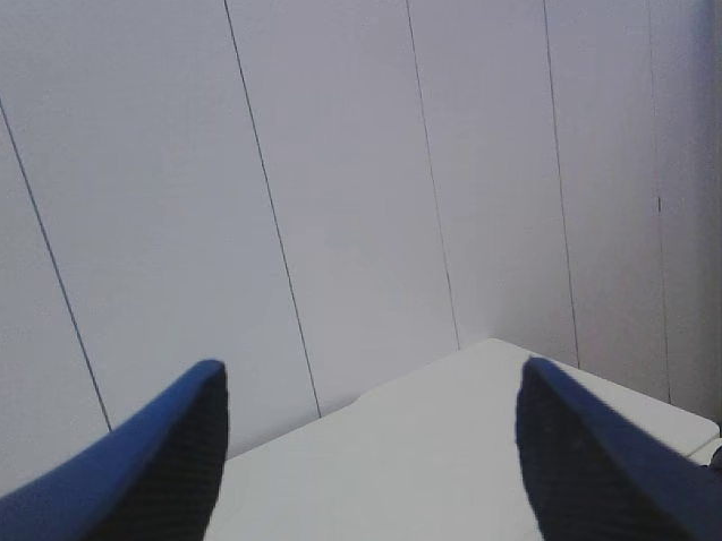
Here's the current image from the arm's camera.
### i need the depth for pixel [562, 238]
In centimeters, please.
About 156.3 centimeters.

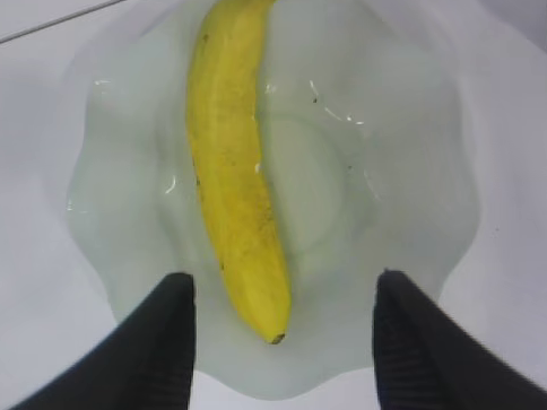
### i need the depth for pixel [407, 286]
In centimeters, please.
About 11.1 centimeters.

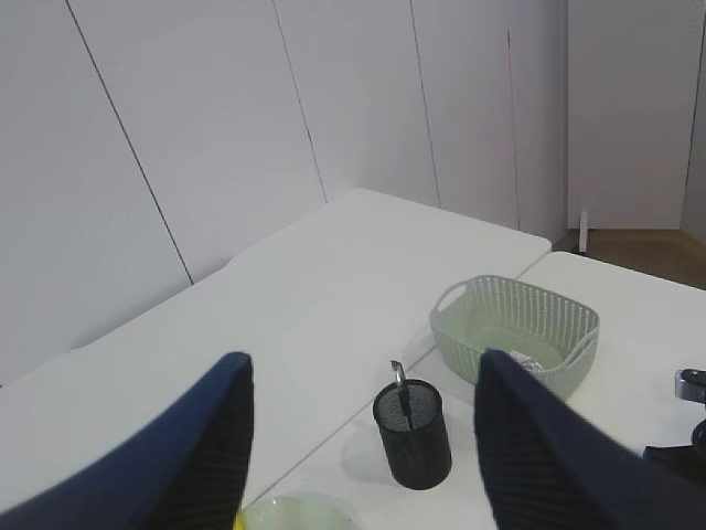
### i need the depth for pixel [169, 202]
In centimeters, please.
About 112.9 centimeters.

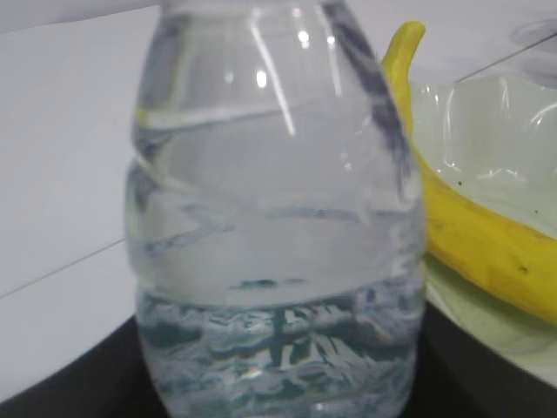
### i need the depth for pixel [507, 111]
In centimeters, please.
About 29.9 centimeters.

